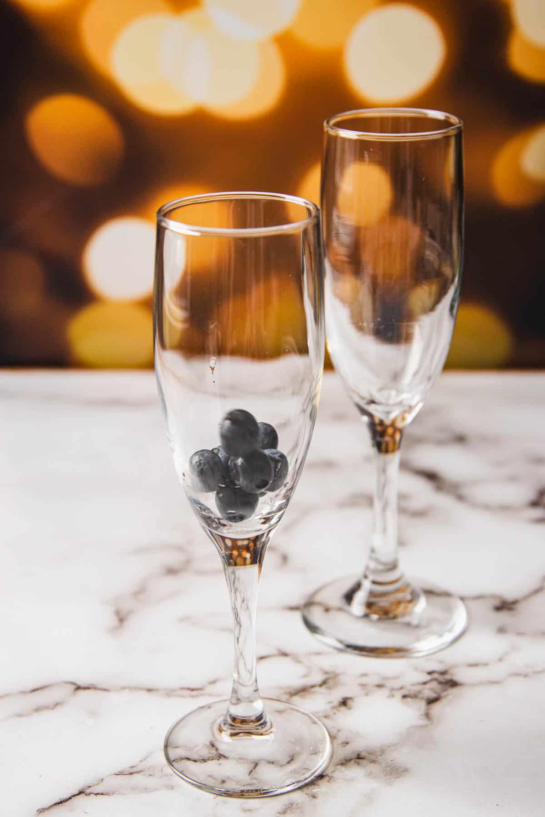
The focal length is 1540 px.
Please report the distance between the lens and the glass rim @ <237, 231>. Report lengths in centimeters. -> 47.8cm
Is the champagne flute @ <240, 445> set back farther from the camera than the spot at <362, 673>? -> no
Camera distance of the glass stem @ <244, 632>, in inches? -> 21.5in
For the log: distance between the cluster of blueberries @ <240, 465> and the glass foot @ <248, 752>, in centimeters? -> 11.6cm
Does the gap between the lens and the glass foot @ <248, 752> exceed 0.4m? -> yes
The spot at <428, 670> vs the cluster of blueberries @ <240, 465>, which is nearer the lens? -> the cluster of blueberries @ <240, 465>
